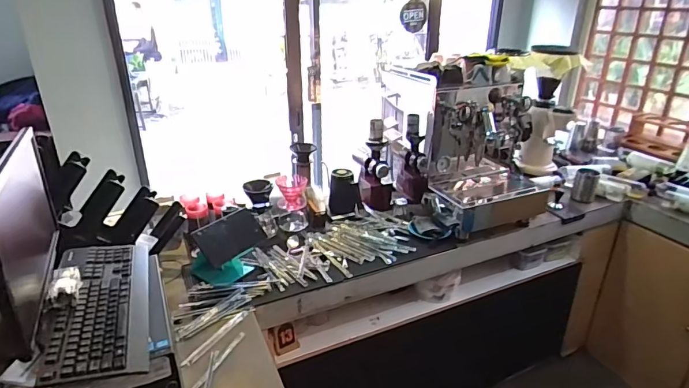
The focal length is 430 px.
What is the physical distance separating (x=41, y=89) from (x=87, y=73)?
21.6 centimetres

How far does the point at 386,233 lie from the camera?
5.361ft

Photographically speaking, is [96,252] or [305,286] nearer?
[96,252]

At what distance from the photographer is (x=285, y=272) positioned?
138.4 centimetres

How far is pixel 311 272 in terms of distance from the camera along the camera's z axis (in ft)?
4.595

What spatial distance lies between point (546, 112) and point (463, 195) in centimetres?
77.1

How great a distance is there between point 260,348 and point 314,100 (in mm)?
1898

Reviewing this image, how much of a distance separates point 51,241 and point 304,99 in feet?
6.245

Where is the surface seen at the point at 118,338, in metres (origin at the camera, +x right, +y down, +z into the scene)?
(-0.426, 0.271, 0.817)

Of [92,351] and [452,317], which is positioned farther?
[452,317]

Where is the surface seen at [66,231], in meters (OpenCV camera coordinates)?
(-0.830, 0.113, 1.292)

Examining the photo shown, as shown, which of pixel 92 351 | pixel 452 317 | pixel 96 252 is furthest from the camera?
pixel 452 317

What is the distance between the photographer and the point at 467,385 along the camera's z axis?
201.6 centimetres

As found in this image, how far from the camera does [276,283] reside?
4.420ft

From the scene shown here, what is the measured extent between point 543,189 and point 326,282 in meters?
1.375

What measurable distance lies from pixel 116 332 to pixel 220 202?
0.846m

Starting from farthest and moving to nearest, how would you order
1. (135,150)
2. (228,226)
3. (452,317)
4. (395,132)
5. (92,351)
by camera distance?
(395,132)
(135,150)
(452,317)
(228,226)
(92,351)

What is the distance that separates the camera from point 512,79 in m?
1.759

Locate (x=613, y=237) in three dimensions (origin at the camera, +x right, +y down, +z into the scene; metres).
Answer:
(1.327, 0.215, 2.137)

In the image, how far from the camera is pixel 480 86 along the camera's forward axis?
1.713 metres

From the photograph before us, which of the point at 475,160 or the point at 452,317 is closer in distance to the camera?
the point at 475,160

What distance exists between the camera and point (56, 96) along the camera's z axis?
6.767ft

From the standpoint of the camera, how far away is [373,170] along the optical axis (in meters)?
1.812
